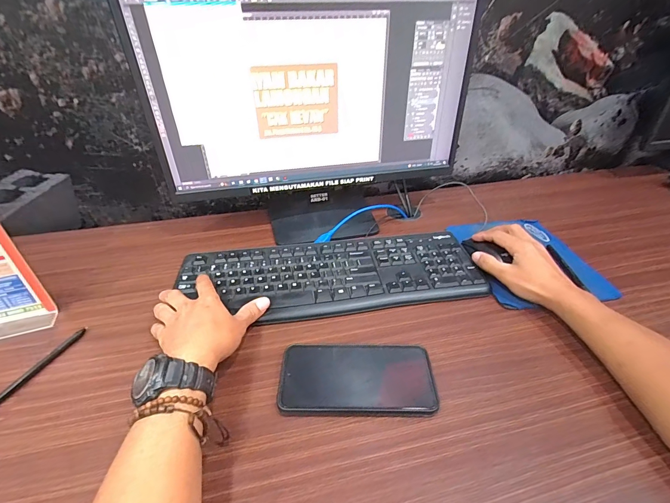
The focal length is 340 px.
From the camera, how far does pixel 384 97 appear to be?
0.538 meters

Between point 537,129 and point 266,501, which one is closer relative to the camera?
point 266,501

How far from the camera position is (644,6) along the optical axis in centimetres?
65.9

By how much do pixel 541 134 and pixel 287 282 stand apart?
687 millimetres

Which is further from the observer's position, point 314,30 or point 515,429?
point 314,30

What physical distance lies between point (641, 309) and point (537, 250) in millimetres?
173

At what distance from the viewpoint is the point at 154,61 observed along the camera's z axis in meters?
0.449

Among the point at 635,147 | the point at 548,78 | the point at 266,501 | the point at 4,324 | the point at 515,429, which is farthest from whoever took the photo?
the point at 635,147

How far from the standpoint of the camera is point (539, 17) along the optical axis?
2.064ft

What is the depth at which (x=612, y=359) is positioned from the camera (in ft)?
1.141

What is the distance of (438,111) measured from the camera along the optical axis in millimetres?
568

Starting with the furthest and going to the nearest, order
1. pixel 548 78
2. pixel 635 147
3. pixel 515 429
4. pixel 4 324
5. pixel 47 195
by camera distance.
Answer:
pixel 635 147 > pixel 548 78 > pixel 47 195 > pixel 4 324 > pixel 515 429

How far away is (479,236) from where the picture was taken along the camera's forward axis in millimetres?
517

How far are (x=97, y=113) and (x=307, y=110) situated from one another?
0.356 metres

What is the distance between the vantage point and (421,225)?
62.9cm

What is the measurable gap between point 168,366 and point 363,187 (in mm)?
562

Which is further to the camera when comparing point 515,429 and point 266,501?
point 515,429

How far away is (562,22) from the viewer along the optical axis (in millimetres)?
635

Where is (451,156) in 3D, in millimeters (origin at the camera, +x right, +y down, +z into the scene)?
(214, -174, 618)

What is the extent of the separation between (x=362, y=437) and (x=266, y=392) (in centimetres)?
11.1

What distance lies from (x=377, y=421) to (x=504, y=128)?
2.224ft

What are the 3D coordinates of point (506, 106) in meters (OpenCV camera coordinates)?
(0.359, -0.304, 0.706)

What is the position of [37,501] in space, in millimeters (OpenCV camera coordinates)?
(-248, 208, 280)
